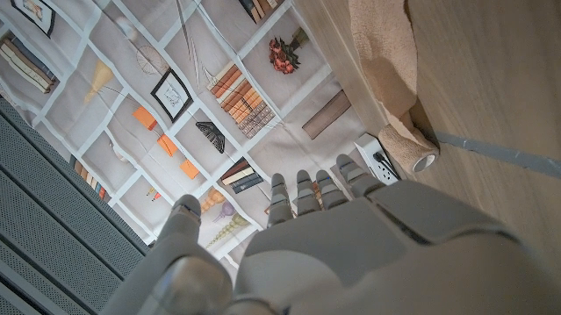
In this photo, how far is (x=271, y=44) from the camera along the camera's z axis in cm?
54.5

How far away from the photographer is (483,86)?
17.7 cm

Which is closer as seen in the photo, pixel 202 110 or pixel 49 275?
pixel 202 110

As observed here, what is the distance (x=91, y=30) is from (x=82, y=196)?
1.195 meters

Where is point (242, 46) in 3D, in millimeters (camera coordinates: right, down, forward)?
(-105, -282, 546)

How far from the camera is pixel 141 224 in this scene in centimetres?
69.5

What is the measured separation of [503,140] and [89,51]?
2.890 feet

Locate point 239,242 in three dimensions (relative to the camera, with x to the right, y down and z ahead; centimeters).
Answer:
(-14.9, 28.2, 69.2)

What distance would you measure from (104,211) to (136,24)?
1316 millimetres

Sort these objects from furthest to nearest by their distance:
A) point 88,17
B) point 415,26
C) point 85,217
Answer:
1. point 85,217
2. point 88,17
3. point 415,26

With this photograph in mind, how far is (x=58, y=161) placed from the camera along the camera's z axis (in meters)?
1.232

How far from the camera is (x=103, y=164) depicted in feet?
2.119

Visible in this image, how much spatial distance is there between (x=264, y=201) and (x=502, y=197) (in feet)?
1.738

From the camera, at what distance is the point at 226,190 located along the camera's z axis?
0.648 meters

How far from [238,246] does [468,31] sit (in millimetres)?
729

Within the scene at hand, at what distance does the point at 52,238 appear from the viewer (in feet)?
3.350

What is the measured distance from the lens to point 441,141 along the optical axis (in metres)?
0.279

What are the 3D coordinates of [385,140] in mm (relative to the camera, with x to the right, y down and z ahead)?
(178, -25, 337)

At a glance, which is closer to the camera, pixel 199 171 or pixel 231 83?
pixel 231 83

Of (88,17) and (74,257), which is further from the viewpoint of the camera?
(74,257)

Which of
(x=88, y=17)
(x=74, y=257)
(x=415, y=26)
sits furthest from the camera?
(x=74, y=257)

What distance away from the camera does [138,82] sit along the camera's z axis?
0.570 m

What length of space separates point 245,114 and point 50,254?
1.305 meters
